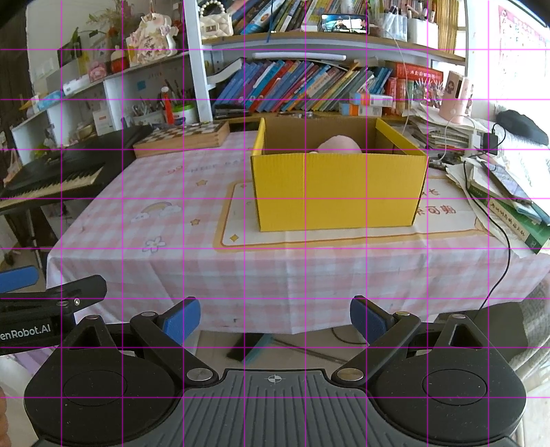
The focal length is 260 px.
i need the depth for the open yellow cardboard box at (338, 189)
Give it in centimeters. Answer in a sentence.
Relative to the camera, the open yellow cardboard box at (338, 189) sits at a depth of 32.5 centimetres.
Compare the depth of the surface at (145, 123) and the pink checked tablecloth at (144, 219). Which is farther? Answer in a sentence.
Of the surface at (145, 123) and the pink checked tablecloth at (144, 219), the more distant from the viewpoint is the surface at (145, 123).
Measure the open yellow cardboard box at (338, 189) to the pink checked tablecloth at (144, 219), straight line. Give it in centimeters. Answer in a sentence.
Going straight from the open yellow cardboard box at (338, 189) to the pink checked tablecloth at (144, 219) covers 33.8 centimetres.
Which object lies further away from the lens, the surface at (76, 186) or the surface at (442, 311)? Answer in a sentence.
Of the surface at (76, 186) and the surface at (442, 311), the camera is farther from the surface at (76, 186).
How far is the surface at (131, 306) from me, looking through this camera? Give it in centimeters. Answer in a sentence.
The estimated depth of the surface at (131, 306) from the camera is 42.8 centimetres.
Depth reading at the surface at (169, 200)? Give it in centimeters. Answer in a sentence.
The surface at (169, 200) sits 47.0 centimetres from the camera.
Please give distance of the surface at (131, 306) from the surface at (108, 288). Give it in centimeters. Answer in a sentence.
The vector from the surface at (131, 306) to the surface at (108, 288) has a length of 5.8 centimetres.
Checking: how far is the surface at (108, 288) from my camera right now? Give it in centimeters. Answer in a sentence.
The distance between the lens and the surface at (108, 288) is 39.7 centimetres.
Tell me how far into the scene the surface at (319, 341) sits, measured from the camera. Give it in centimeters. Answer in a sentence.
In this image, the depth of the surface at (319, 341) is roughly 100.4 centimetres.
